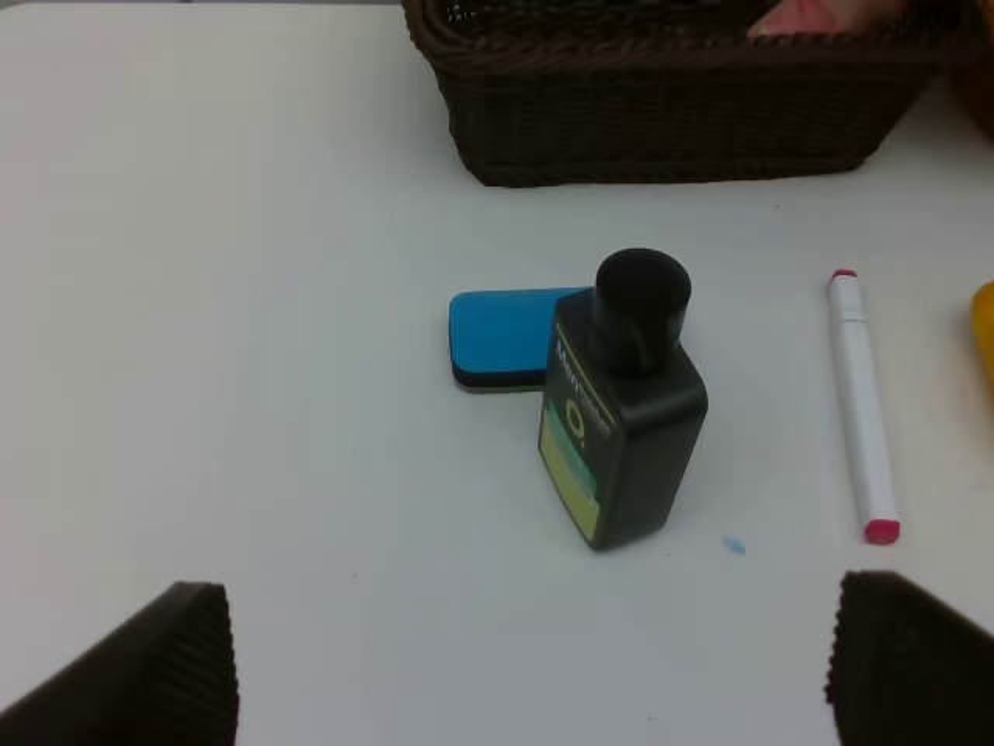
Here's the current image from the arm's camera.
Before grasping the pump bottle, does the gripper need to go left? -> No.
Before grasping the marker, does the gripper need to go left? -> No.
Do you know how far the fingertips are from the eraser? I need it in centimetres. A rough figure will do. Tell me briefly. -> Distance from the fingertips to the eraser: 33 cm.
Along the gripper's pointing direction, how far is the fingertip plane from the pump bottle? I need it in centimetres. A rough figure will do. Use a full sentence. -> Along the tool axis, the pump bottle sits beyond the tool tip by 19 cm.
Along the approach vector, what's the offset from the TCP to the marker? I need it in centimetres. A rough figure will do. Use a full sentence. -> Depth-wise, along the approach, the marker lies in front of the fingers by 29 cm.
